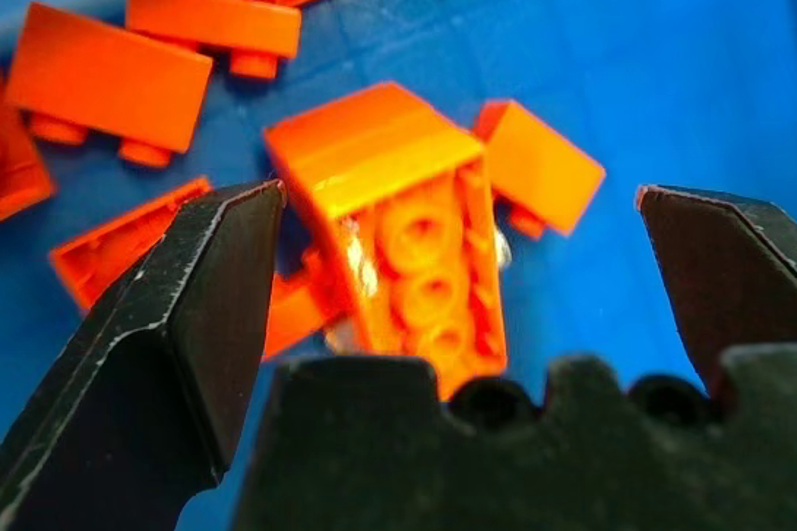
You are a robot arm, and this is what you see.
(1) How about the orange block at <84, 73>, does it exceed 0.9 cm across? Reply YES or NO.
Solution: YES
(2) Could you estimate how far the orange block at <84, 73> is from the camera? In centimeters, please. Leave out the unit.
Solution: 12
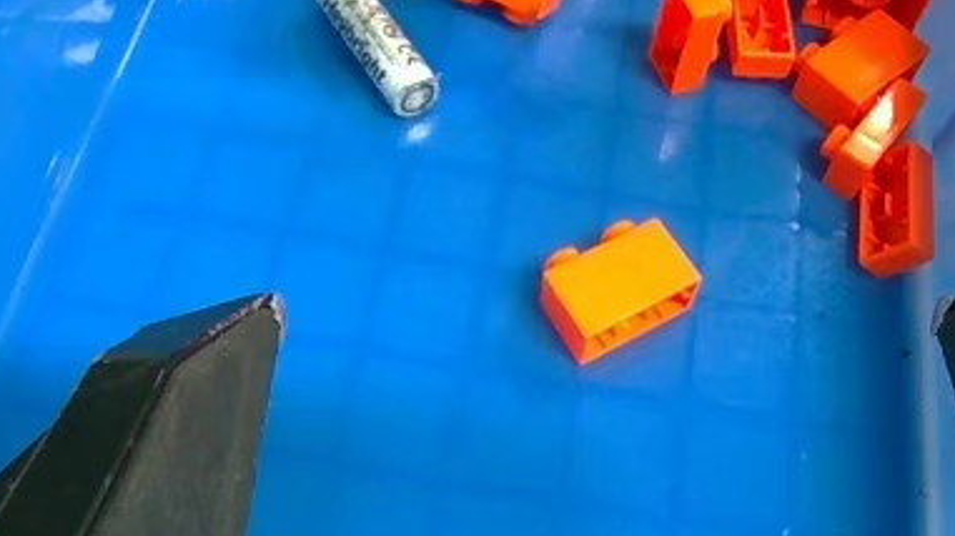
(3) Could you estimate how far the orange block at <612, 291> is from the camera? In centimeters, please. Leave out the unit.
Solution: 21
